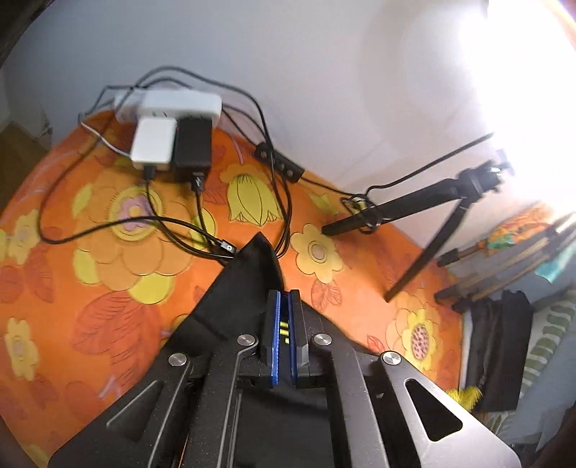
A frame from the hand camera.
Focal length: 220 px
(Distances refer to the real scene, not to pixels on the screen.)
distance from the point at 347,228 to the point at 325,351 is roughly 7 inches
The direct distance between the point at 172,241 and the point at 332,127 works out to 9 inches.
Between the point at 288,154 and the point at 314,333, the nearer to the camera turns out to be the point at 314,333.
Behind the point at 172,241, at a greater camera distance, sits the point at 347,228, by 2 inches.
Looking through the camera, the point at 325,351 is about 3 inches away.
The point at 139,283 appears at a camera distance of 6 inches.
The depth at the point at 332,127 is 10 inches.
